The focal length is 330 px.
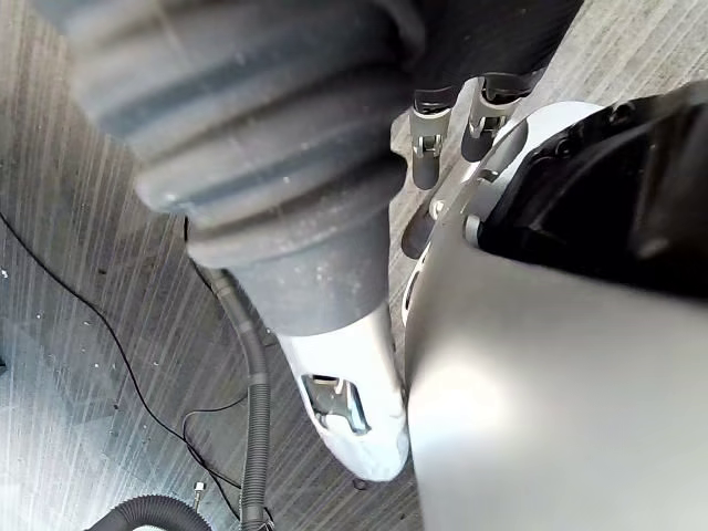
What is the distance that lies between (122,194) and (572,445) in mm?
885

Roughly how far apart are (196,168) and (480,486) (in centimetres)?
9.1

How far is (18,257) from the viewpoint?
881 mm

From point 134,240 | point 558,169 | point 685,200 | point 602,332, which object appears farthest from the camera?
point 134,240

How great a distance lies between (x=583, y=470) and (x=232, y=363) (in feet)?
2.811

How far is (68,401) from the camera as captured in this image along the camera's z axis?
1.044 m

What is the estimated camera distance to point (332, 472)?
88.7cm

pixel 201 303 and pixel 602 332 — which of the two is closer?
pixel 602 332

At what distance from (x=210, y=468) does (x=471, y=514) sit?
113.0cm

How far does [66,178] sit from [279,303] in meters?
0.959

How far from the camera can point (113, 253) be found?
0.797m

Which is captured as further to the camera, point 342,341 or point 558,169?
point 558,169

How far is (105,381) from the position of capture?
96.8 centimetres

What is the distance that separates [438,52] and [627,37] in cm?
60.0

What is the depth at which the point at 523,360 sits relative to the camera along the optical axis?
0.074 m

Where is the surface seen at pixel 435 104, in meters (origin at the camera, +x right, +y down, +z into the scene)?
(0.049, -0.096, 0.183)

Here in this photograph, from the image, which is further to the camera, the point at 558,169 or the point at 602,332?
the point at 558,169

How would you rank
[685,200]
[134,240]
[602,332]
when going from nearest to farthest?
1. [602,332]
2. [685,200]
3. [134,240]

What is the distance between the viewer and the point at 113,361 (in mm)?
929

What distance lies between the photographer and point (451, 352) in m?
0.088

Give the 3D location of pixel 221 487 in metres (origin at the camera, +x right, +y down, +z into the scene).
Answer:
(-0.377, 0.636, 1.012)

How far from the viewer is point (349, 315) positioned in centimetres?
6.4

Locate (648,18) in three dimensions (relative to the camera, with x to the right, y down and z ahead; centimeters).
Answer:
(43.2, -37.1, 45.5)
